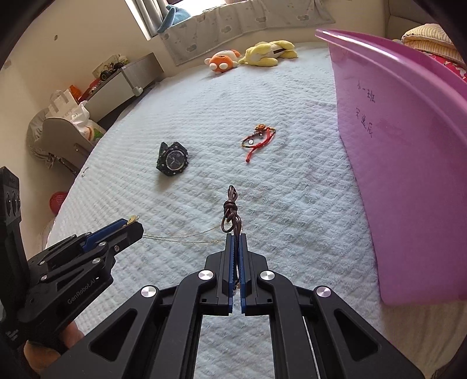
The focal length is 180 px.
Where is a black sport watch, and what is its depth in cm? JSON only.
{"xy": [172, 161], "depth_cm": 32.4}
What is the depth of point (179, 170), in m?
0.33
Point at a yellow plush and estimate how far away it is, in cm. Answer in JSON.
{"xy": [263, 54], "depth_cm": 55.9}
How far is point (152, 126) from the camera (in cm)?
53.6
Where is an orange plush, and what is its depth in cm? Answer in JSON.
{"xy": [222, 61], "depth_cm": 63.6}
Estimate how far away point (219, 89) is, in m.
0.54
